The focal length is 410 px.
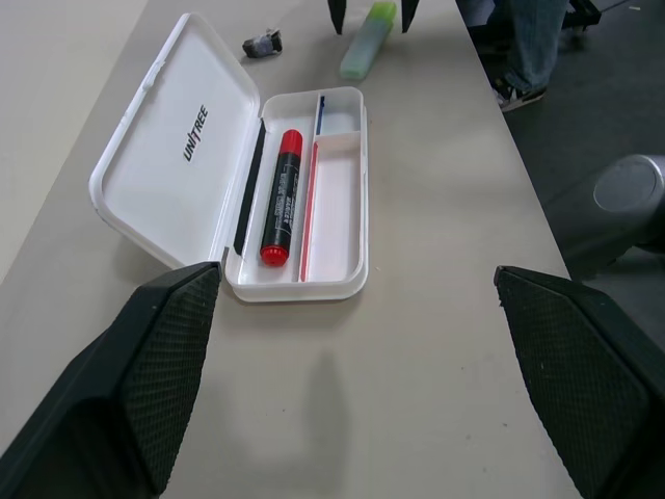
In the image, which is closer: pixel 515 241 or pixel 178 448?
pixel 178 448

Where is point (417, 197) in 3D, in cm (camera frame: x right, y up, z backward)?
(5.8, 3.7, -27.4)

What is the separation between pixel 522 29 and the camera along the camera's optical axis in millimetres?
1038

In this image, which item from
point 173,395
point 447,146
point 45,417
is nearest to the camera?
point 45,417

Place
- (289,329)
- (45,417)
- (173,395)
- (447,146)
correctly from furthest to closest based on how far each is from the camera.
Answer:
1. (447,146)
2. (289,329)
3. (173,395)
4. (45,417)

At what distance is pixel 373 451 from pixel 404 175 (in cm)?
18.0

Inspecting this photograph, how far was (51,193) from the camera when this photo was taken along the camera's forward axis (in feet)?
1.156

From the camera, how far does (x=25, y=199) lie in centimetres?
35.3

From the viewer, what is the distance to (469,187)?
10.75 inches

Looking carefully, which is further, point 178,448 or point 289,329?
point 289,329

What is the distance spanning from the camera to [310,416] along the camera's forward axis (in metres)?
0.201

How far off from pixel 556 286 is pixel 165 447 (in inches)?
3.09

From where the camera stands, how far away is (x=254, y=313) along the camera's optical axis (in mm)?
244

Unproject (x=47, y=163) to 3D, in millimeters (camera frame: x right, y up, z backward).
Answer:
(-265, 84, -377)

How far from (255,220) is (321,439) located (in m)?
0.146

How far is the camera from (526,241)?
241 millimetres

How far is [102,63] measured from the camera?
477mm

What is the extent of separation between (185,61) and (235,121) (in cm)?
5.0

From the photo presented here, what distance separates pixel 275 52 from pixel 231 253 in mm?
256

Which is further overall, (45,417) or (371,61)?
(371,61)

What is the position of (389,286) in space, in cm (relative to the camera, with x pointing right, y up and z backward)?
(3.4, -1.9, -23.7)

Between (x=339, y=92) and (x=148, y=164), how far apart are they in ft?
0.627

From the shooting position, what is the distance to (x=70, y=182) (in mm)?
358
